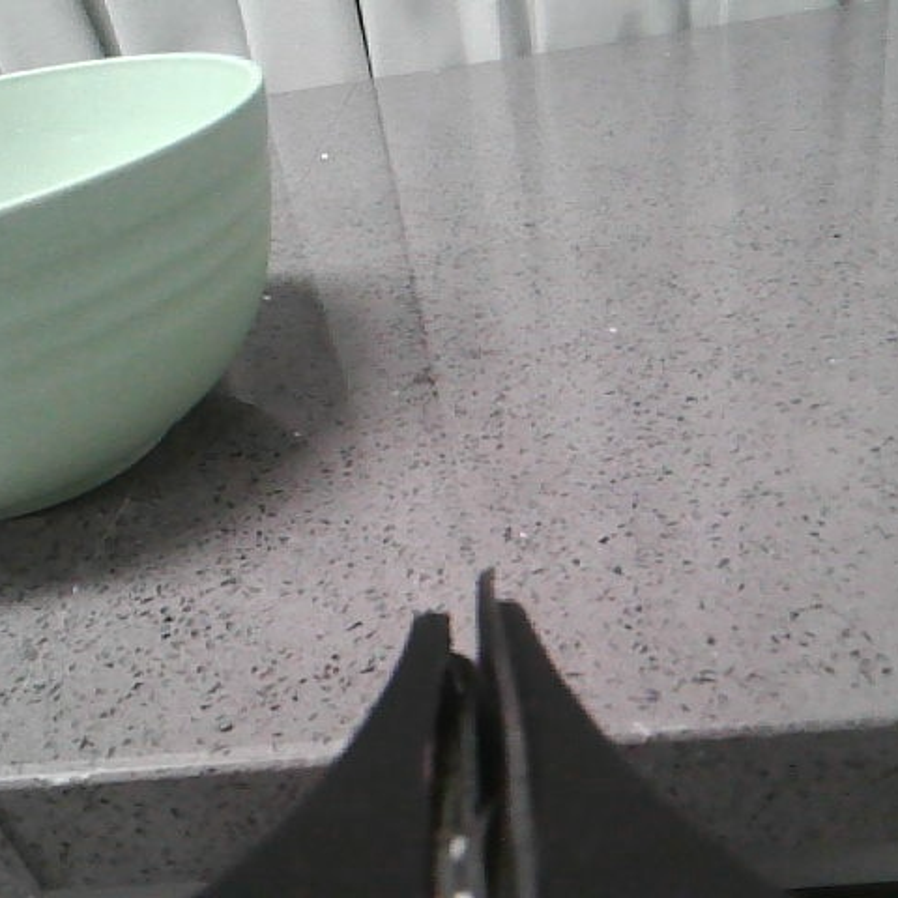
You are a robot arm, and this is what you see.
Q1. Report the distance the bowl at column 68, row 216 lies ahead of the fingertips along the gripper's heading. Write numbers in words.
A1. ten centimetres

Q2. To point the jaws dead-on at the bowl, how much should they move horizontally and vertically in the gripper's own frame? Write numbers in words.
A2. left nine centimetres; up four centimetres

